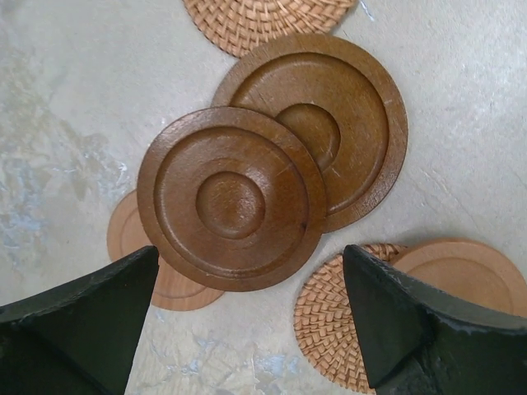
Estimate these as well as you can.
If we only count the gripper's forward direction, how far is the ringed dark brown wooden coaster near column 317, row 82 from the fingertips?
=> 8.0 cm
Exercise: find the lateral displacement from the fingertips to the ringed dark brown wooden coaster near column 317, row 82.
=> 3.5 cm to the right
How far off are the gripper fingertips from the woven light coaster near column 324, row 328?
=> 9.6 cm
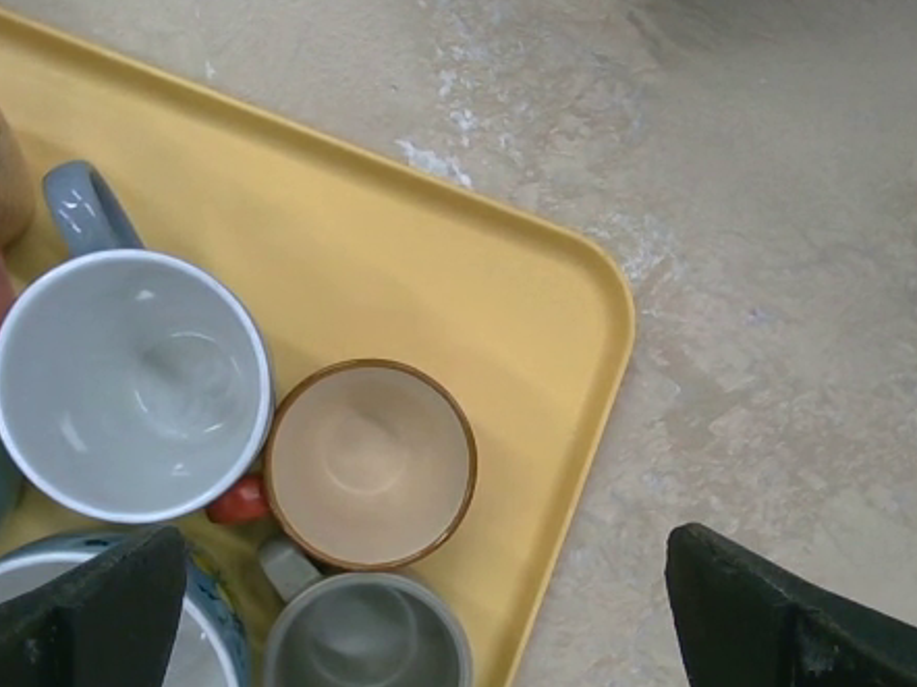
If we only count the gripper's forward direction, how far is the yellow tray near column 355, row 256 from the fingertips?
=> 15.7 cm
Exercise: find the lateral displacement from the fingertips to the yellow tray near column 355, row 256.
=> 2.6 cm to the left
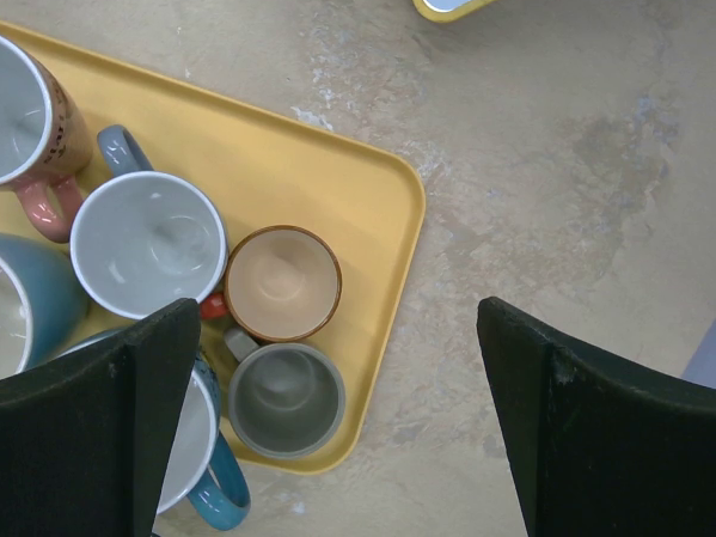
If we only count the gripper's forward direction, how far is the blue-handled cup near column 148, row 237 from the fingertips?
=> 8.6 cm
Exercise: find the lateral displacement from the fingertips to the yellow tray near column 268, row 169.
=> 4.7 cm to the left
